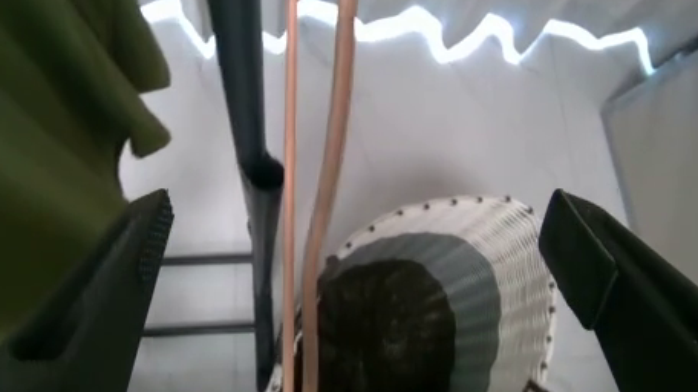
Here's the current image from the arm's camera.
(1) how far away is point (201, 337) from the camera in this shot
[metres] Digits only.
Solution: 0.997
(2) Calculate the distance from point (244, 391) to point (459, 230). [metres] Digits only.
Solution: 0.554
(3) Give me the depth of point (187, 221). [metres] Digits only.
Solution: 1.063
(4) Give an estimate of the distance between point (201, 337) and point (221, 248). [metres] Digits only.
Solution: 0.191
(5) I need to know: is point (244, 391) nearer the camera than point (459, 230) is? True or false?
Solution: False
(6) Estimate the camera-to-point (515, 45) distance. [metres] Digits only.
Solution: 1.370
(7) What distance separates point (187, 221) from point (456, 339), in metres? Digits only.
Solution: 0.609
